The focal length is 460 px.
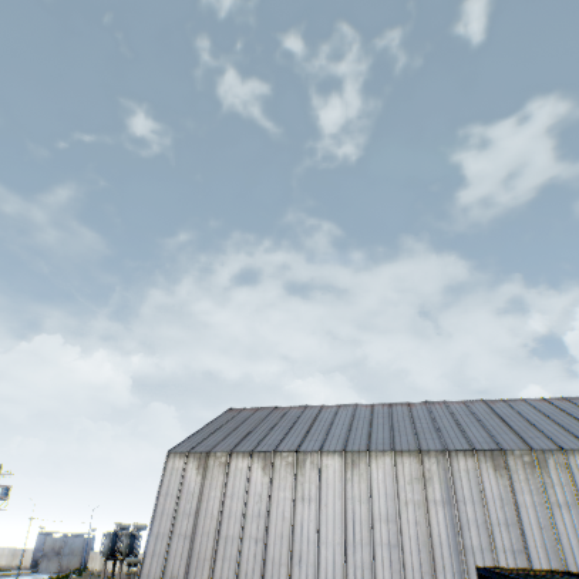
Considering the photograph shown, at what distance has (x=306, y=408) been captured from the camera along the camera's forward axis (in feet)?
128

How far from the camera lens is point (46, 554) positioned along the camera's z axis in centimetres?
7132

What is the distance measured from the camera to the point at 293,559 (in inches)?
921

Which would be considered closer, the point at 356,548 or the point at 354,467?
the point at 356,548

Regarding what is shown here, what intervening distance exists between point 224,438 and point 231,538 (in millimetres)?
7702

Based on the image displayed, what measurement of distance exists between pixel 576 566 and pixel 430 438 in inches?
361

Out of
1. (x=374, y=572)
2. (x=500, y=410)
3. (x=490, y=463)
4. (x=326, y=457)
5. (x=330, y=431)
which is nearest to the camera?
(x=374, y=572)

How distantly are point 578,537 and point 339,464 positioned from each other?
11.9m

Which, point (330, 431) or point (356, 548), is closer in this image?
point (356, 548)

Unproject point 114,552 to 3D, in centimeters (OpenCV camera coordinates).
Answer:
(-2129, 3217, 5175)

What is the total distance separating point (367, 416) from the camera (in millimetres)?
35050

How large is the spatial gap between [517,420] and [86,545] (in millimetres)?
67175

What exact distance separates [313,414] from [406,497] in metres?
13.1

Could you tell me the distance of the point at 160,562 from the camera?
2451 centimetres

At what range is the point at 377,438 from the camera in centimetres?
2891

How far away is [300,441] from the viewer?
29.1 m

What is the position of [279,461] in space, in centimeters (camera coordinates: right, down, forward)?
(-69, 1075, 2725)

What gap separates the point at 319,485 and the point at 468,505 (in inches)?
312

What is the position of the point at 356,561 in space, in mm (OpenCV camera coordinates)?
(3388, 14191, 22810)

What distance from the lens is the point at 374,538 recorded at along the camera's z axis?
2339 centimetres

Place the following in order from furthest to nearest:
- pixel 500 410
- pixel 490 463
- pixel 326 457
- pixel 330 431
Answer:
pixel 500 410 > pixel 330 431 > pixel 326 457 > pixel 490 463

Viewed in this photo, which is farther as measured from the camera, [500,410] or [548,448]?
[500,410]

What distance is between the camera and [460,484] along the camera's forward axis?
2445cm
